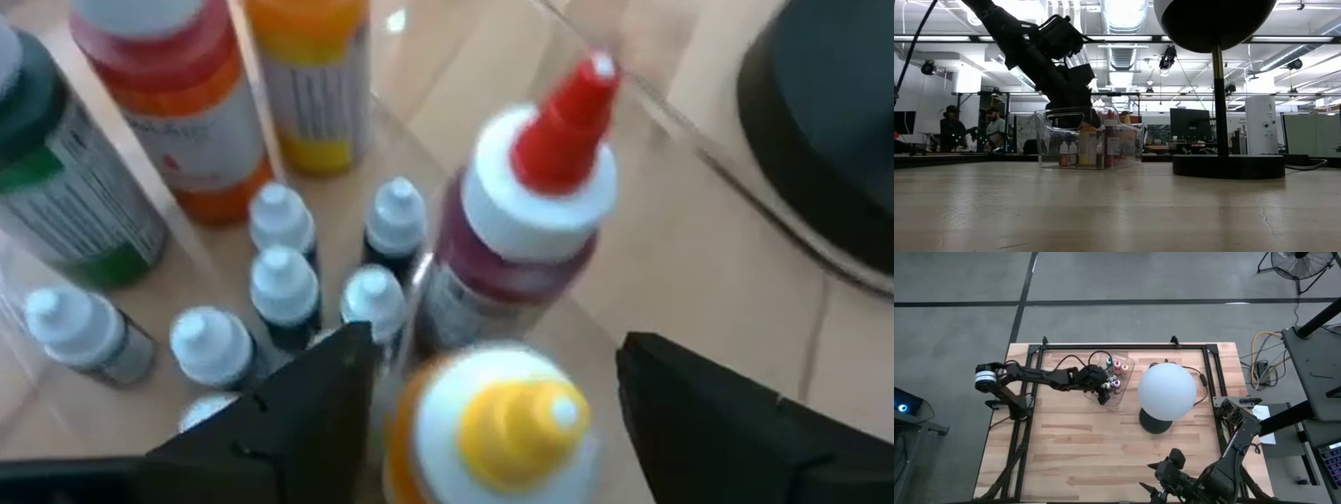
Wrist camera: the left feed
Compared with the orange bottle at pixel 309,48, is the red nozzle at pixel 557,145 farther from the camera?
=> No.
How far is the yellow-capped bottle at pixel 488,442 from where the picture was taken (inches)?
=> Approx. 3.0 inches.
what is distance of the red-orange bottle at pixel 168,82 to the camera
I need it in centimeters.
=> Approx. 12.9 centimeters.
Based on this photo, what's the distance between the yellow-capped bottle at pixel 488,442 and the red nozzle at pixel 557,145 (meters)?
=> Approx. 0.047 meters.
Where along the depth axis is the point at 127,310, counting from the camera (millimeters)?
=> Approx. 180 millimeters.
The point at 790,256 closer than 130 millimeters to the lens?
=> No.
